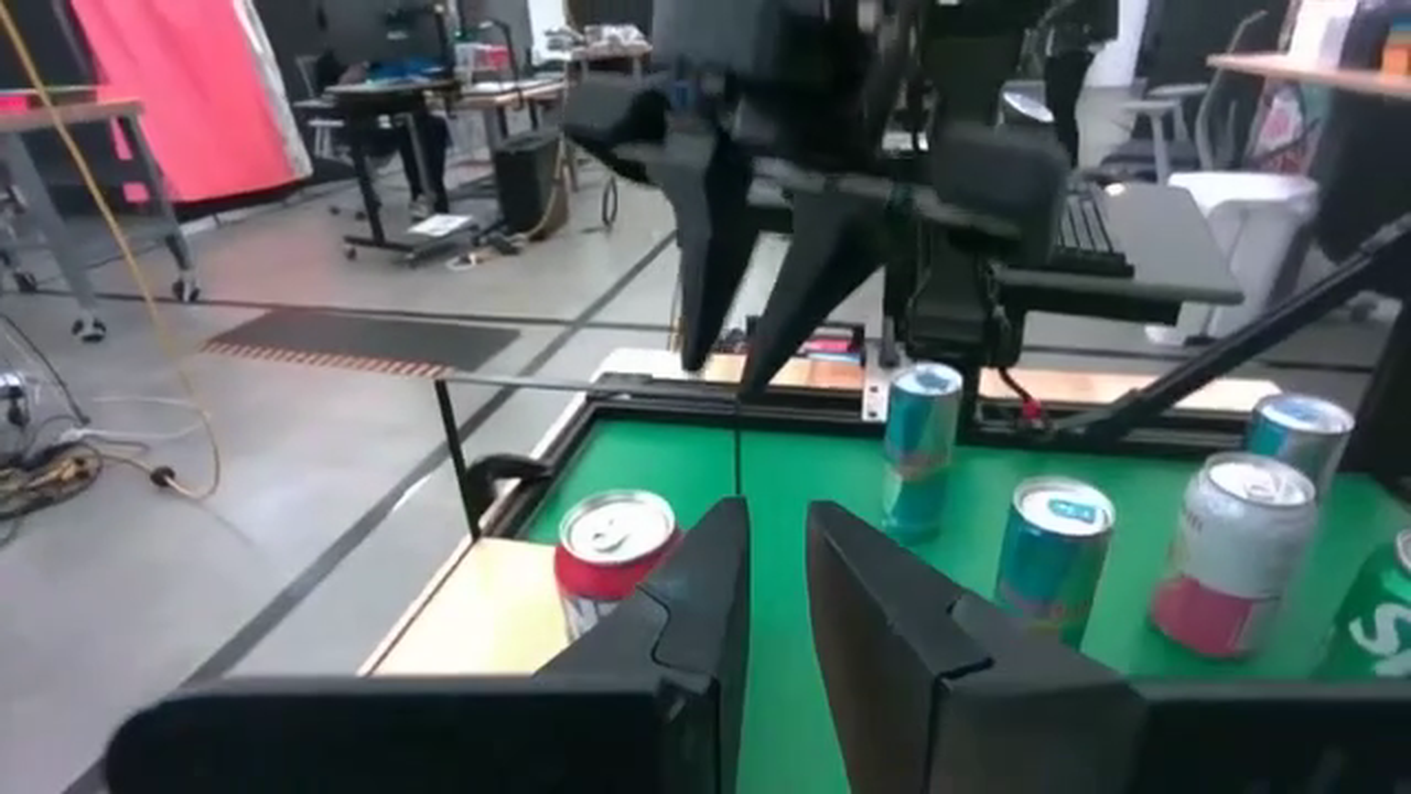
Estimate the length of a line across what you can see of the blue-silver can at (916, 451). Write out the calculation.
Physical span ≈ 4.9 cm
Endpoints: (885, 447), (950, 457)
Span in pixels = √((950 − 885)² + (457 − 447)²) = 66 px
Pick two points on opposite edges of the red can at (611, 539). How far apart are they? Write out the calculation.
Physical span ≈ 6.6 cm
Endpoints: (560, 591), (655, 496)
Span in pixels = √((655 − 560)² + (591 − 496)²) = 134 px
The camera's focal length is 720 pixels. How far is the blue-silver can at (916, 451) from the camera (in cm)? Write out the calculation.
Distance from the camera = focal length × physical span / span in pixels = 720 × 4.9 / 66 = 53.5 cm
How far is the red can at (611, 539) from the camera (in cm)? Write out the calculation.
Distance from the camera = focal length × physical span / span in pixels = 720 × 6.6 / 134 = 35.5 cm
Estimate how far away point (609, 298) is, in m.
3.453
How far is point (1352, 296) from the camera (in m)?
0.567
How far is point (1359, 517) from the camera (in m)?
0.572
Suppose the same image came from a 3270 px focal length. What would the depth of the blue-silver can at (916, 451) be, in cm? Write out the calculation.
Distance from the camera = focal length × physical span / span in pixels = 3270 × 4.9 / 66 = 242.8 cm
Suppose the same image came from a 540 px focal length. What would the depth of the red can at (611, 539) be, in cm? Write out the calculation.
Distance from the camera = focal length × physical span / span in pixels = 540 × 6.6 / 134 = 26.6 cm
